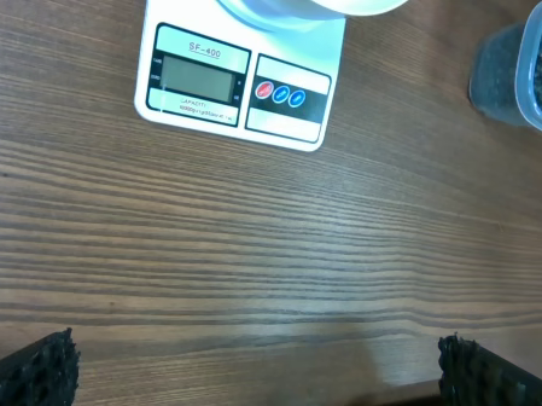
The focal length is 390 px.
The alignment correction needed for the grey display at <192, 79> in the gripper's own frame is 5 centimeters left and 4 centimeters up.
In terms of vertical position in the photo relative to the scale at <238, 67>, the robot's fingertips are further down.
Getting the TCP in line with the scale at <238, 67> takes 2 centimeters left and 5 centimeters up.
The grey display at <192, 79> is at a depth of 27 centimeters.
